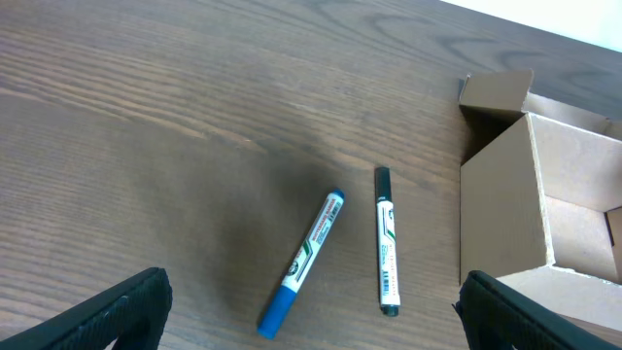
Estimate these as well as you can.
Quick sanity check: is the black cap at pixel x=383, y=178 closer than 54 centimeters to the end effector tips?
yes
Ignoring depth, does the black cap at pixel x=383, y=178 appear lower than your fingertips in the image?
no
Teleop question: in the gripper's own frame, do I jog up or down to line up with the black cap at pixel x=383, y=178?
down
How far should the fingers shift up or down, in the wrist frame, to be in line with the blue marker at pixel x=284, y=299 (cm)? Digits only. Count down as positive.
12.5
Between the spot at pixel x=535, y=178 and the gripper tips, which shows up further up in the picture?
the spot at pixel x=535, y=178
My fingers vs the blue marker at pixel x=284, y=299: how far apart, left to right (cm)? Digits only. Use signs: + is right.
-2.2
